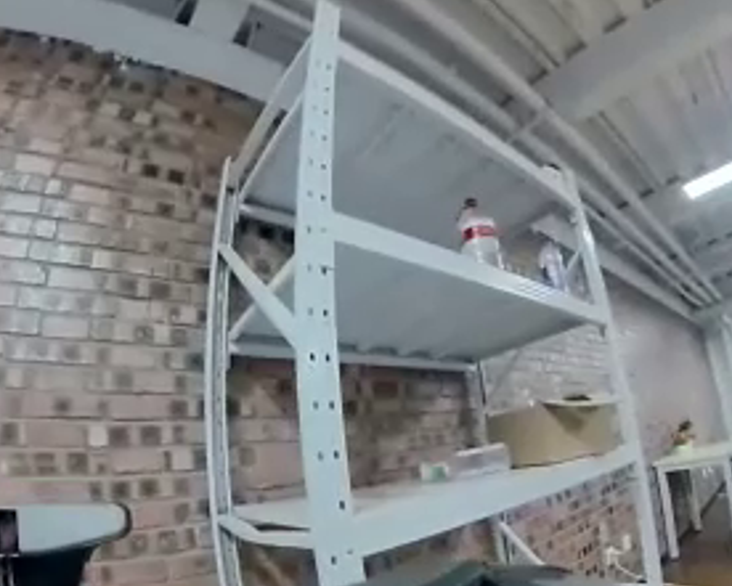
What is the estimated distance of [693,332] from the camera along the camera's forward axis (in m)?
3.977

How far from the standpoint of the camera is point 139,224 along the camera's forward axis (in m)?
1.103

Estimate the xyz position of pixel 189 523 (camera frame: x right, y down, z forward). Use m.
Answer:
(-0.446, 0.517, 0.863)

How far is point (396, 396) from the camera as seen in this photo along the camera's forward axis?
131.2cm

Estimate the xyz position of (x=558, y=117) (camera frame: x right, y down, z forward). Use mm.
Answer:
(873, -885, 1750)

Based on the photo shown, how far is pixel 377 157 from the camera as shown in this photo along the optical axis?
1.101 meters

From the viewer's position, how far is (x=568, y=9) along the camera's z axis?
1.591 meters

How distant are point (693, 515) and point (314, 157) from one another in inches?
145.29

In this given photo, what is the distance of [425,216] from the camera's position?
4.432 ft

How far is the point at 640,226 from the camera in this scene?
2746mm

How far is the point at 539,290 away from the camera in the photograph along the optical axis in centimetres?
84.7

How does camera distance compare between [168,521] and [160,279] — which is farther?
[160,279]

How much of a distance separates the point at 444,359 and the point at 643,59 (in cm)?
165.7

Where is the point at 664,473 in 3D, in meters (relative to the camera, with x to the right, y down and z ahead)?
(2.010, 1.219, 2.043)

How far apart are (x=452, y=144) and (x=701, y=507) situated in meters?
3.809

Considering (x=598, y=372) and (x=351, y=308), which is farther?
(x=598, y=372)

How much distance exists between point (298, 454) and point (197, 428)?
277 mm

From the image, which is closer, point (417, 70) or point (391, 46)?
point (391, 46)

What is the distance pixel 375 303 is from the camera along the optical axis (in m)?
0.874

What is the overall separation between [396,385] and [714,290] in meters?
4.670

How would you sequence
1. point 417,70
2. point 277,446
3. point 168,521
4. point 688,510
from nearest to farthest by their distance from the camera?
point 168,521 → point 277,446 → point 417,70 → point 688,510

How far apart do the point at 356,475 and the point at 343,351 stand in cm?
37.5

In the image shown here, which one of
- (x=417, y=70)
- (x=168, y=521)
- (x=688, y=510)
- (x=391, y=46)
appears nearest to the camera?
(x=168, y=521)
